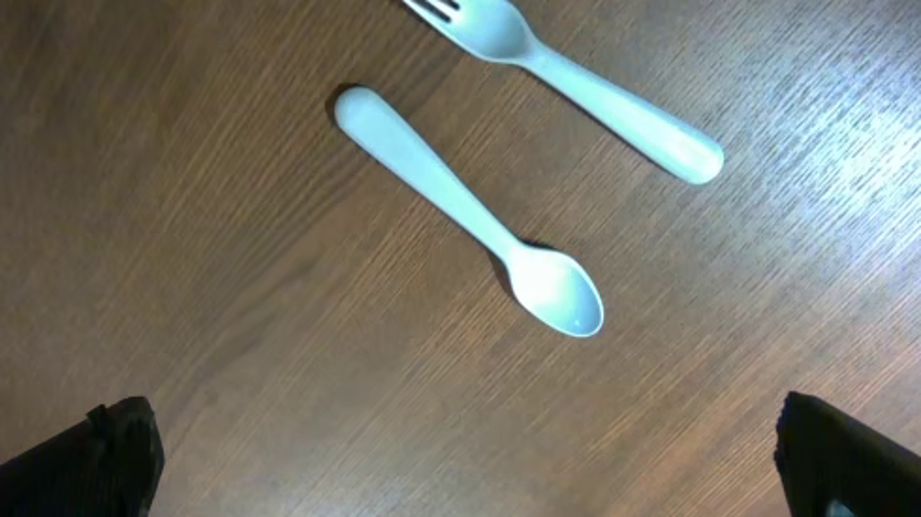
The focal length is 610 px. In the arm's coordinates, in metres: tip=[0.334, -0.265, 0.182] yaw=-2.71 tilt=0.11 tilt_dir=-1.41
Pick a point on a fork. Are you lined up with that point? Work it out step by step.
Fork: at (478, 19)
Going straight down, the gripper lands at: (443, 150)
Error right in the image ~ 0.014 m
Error up in the image ~ 0.056 m
Image right, in the arm's axes = (cos(yaw), sin(yaw)) = (cos(-2.71), sin(-2.71)) = (-0.908, -0.418)
Image up, in the arm's axes = (-sin(yaw), cos(yaw)) = (0.418, -0.908)
Move = error right * image right + error up * image up = 0.014 * (-0.908, -0.418) + 0.056 * (0.418, -0.908) = (0.011, -0.057) m
Target = tip + move = (0.334, -0.265) + (0.011, -0.057) = (0.345, -0.322) m
Distance to move = sqrt(0.011**2 + (-0.057)**2) = 0.058 m
Lined up (within 0.02 m)? 0.058 >= 0.02, so no
